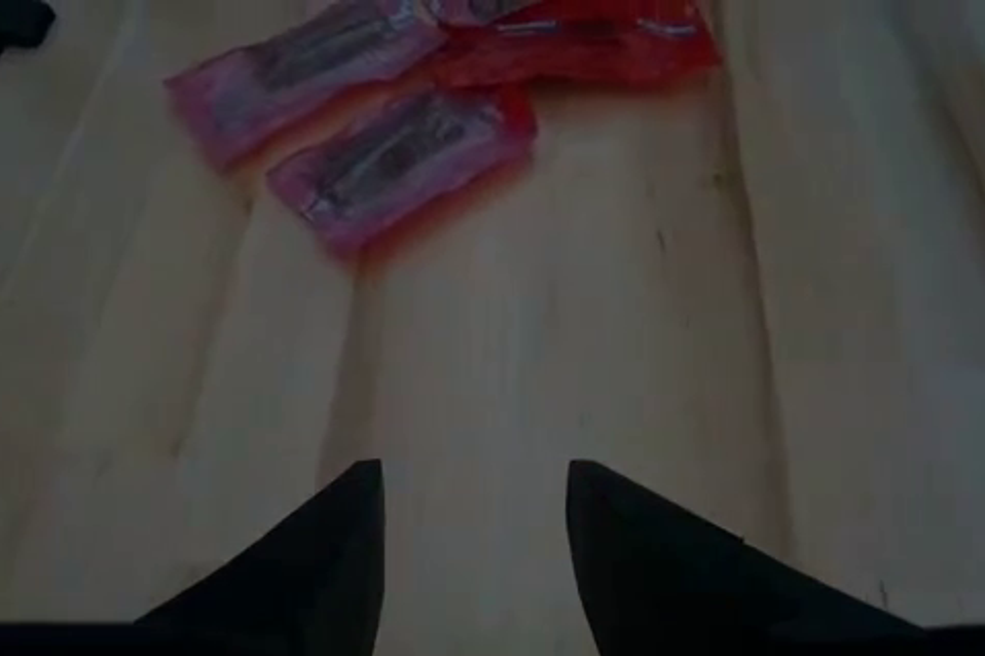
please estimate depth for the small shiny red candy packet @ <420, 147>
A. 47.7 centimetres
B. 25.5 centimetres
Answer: B
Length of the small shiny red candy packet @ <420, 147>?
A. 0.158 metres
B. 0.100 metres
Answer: B
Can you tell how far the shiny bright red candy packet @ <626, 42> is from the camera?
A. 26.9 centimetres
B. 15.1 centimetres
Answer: A
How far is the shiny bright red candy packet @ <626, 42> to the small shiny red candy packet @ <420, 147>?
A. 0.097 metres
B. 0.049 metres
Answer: A
